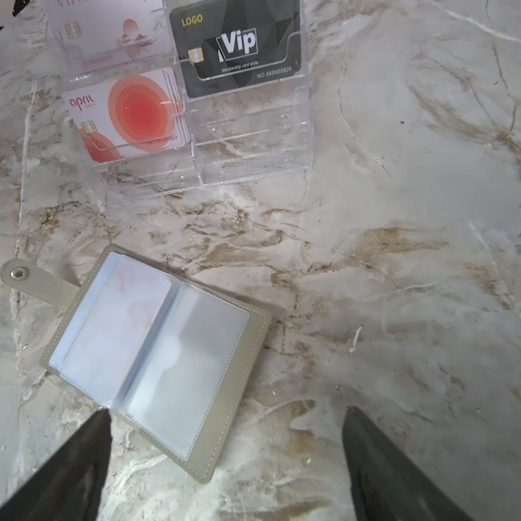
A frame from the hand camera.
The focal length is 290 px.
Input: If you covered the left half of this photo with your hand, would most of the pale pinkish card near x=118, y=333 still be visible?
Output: No
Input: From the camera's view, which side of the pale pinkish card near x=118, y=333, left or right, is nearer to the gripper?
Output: Right
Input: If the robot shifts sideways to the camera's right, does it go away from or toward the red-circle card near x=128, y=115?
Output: Away from
